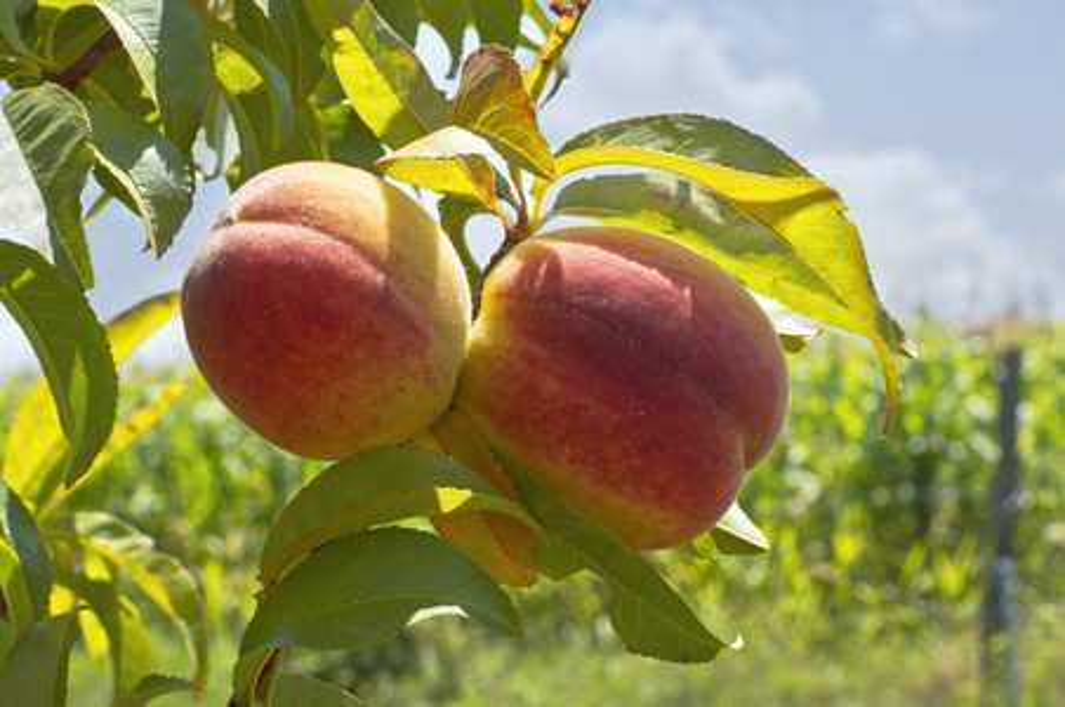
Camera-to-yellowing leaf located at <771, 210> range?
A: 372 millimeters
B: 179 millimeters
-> A
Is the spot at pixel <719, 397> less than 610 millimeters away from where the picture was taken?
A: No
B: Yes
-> B
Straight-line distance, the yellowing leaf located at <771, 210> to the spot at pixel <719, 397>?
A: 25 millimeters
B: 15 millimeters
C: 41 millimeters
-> C
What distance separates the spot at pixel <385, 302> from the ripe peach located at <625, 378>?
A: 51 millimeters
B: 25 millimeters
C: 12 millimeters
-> A
